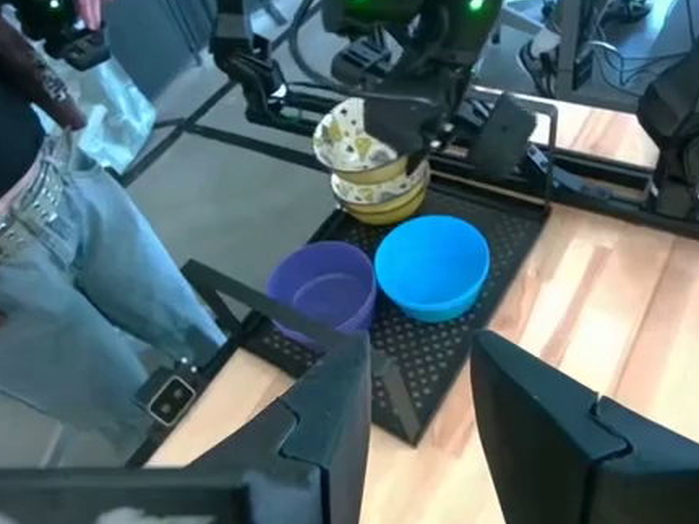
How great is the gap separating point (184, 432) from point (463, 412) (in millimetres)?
287

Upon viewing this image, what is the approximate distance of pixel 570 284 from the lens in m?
0.552

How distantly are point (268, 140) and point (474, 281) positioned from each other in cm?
198.4

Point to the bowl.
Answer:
(357, 140)

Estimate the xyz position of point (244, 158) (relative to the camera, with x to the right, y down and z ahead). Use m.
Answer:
(-0.458, -0.454, 2.349)

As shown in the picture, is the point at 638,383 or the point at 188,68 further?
the point at 188,68

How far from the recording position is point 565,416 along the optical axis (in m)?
0.068

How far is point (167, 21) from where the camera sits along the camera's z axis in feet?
9.156

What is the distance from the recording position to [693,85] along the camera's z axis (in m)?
0.450

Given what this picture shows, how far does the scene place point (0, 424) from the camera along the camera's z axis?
1.686 meters

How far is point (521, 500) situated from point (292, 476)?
0.044 m

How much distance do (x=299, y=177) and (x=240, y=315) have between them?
157.7 cm

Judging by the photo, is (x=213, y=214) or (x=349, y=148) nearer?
(x=349, y=148)

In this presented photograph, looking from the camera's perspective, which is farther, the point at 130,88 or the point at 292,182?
the point at 130,88

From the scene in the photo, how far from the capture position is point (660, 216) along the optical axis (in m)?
0.557

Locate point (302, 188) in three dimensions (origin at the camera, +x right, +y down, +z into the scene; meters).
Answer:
(-0.183, -0.289, 2.118)

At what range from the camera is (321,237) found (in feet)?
2.215

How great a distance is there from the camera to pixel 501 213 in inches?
24.87
